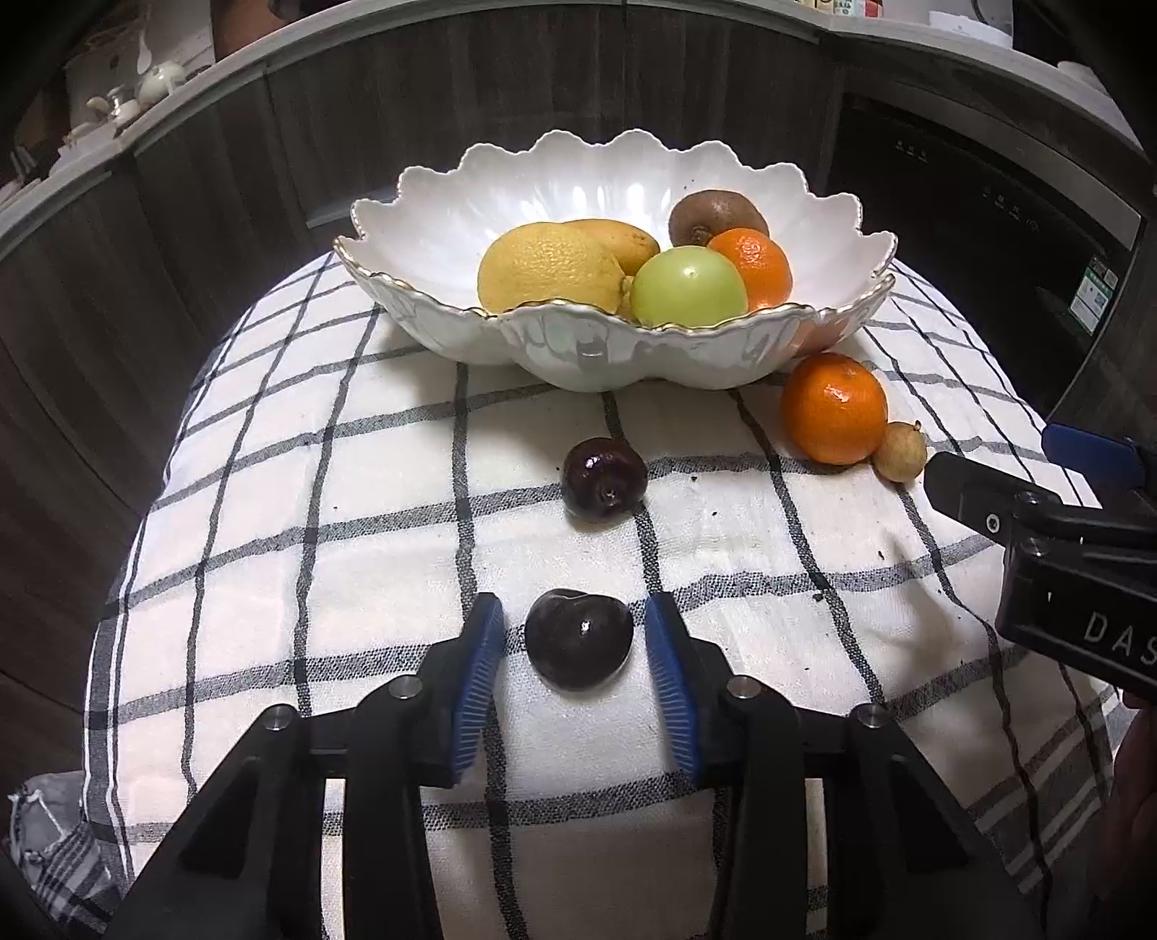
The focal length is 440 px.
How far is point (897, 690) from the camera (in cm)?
10.4
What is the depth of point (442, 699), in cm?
7.7
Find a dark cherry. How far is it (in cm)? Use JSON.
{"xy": [580, 634], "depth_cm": 10.3}
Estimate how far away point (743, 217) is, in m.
0.195
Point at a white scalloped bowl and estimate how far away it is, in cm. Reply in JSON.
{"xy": [416, 256], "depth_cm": 21.3}
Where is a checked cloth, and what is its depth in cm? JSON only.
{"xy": [355, 481], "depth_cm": 15.9}
